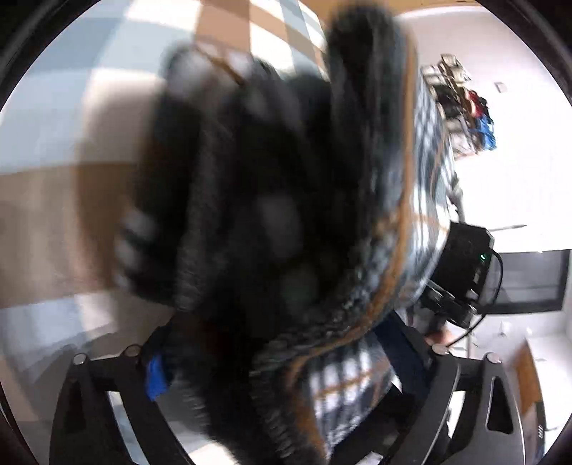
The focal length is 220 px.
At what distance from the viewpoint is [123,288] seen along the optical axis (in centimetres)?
11.9

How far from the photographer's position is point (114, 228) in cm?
11.4

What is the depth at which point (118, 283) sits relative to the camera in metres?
0.116
